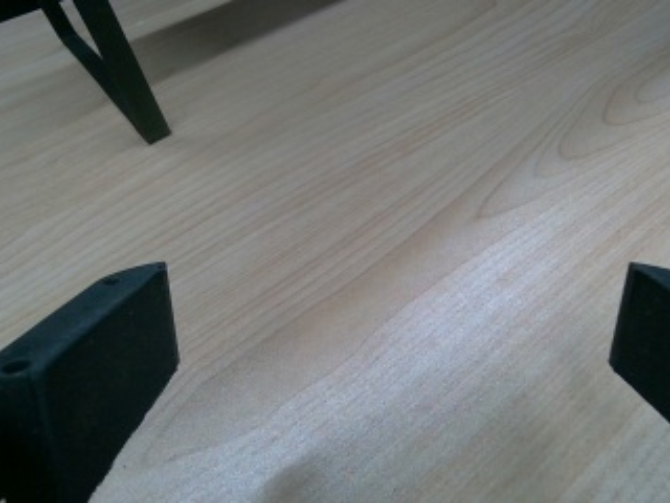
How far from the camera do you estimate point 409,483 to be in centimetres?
13.7

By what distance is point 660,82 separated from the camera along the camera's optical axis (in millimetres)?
240

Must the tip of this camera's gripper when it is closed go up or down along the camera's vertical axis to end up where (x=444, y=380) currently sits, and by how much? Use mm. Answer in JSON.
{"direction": "down", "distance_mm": 37}

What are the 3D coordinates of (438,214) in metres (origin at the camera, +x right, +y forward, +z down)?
(0.047, 0.205, -0.017)

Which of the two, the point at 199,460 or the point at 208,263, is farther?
the point at 208,263

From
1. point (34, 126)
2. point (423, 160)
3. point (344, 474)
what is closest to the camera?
point (344, 474)

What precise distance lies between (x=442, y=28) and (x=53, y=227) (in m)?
0.277

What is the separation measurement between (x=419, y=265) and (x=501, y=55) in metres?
0.174

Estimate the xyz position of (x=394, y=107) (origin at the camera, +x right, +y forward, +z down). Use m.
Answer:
(0.035, 0.264, -0.083)

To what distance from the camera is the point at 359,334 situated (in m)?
0.173

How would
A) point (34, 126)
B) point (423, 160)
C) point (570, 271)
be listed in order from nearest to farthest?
point (570, 271) < point (423, 160) < point (34, 126)

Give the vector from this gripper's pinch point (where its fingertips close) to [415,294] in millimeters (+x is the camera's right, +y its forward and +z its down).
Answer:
(20, 67, 9)

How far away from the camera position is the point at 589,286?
0.557ft

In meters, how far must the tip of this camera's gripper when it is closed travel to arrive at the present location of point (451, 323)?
0.067

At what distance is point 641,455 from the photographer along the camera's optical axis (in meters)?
0.131

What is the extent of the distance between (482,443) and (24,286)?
0.704 feet

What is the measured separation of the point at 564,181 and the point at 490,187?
3.3cm

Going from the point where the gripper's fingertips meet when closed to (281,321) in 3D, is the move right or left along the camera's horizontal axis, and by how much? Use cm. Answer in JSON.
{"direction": "left", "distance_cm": 3.3}

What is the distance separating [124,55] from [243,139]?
0.075 metres

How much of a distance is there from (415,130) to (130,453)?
0.199m

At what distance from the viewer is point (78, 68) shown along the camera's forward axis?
37.0 centimetres

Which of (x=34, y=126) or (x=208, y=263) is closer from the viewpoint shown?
(x=208, y=263)

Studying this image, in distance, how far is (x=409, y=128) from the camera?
0.817ft

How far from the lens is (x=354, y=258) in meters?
0.197

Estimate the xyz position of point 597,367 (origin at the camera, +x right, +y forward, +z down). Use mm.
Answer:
(88, 150, 39)

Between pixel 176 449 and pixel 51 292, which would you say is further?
pixel 51 292

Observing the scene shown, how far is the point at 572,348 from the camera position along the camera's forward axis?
0.509ft
